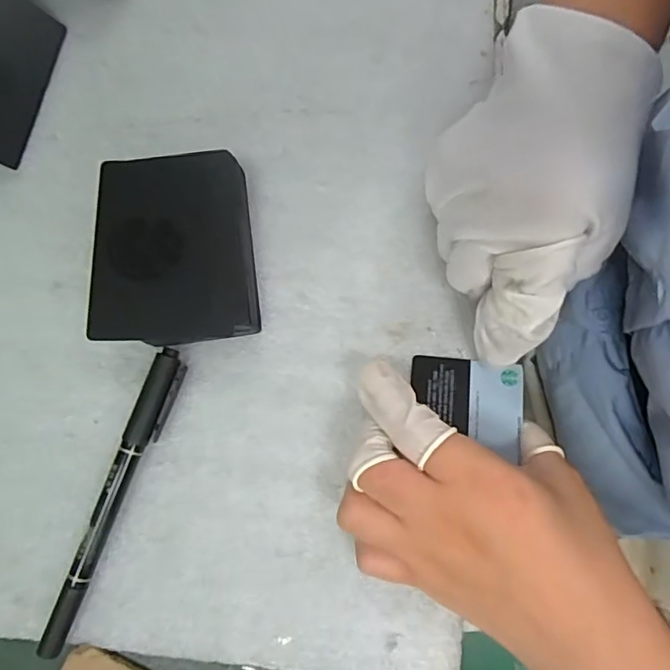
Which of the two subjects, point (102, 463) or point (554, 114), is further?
point (102, 463)

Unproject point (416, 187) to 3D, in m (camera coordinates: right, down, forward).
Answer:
(0.041, -0.075, 0.260)

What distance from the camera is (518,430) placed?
0.240 metres

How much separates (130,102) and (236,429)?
180 mm

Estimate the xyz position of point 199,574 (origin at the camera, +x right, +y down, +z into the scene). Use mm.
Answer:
(-60, 107, 230)

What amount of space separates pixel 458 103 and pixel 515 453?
0.178 metres

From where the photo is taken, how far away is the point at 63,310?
0.827ft

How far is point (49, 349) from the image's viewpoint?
0.816 feet

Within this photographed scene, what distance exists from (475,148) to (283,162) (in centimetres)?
9.9

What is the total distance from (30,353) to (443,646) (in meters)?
0.233

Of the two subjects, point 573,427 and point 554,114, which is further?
point 573,427

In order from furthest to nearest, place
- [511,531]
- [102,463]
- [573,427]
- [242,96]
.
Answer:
[573,427], [242,96], [102,463], [511,531]

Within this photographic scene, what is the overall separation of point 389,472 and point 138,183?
6.80 inches

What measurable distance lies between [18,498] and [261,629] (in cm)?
12.7

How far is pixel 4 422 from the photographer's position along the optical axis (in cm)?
24.4

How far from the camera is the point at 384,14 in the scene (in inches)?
10.91

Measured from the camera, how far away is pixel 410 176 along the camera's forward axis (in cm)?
26.1

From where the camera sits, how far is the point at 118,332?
228mm

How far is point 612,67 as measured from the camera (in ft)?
0.659

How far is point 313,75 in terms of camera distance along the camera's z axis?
10.65 inches

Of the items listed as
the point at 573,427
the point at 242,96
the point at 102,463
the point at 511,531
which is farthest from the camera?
the point at 573,427

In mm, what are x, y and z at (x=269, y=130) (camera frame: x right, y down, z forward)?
(-34, -106, 267)

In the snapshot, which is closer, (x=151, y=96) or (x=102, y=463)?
(x=102, y=463)
